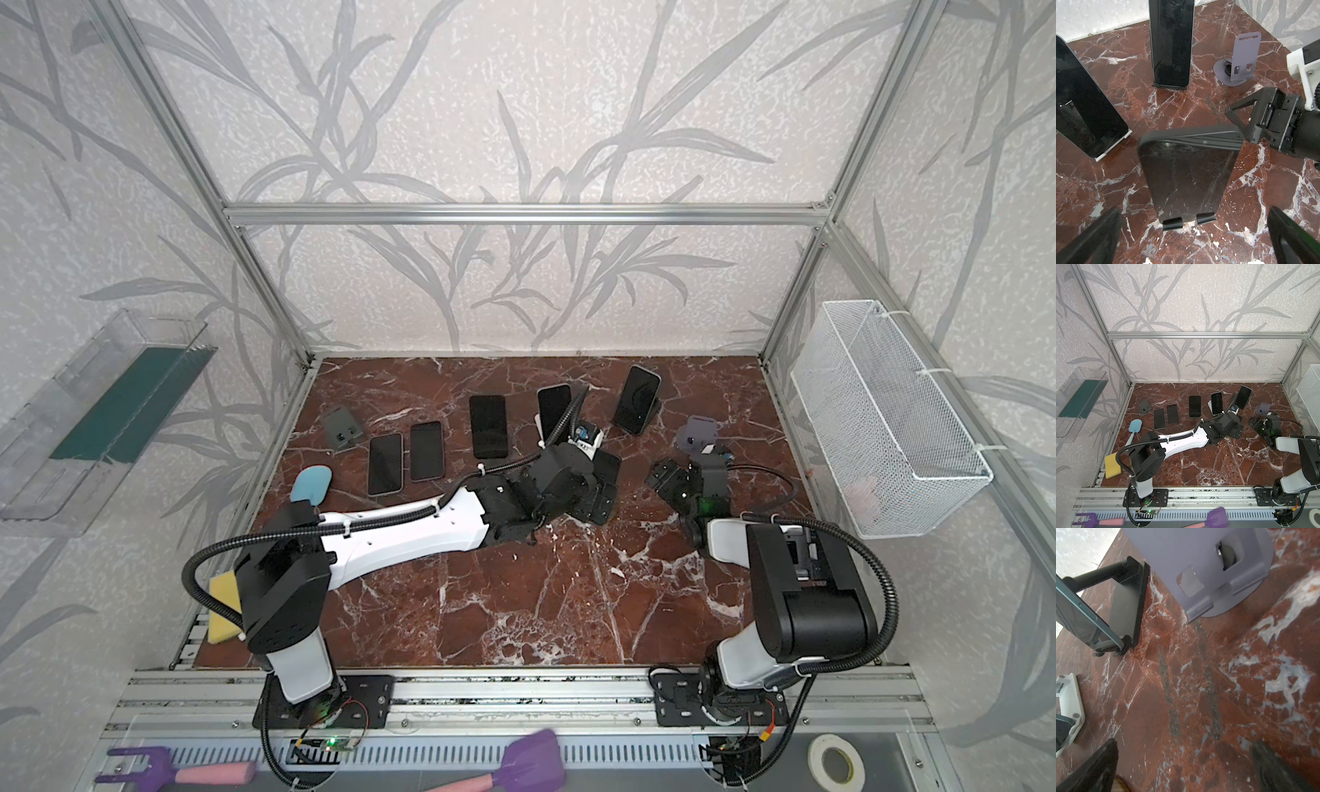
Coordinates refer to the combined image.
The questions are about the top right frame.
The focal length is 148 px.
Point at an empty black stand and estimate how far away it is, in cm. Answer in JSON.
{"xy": [1188, 178], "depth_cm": 12.3}
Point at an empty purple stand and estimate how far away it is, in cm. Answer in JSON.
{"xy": [1242, 61], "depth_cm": 30.5}
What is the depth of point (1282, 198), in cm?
25.3
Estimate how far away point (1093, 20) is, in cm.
38.6
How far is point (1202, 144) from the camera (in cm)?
9.7
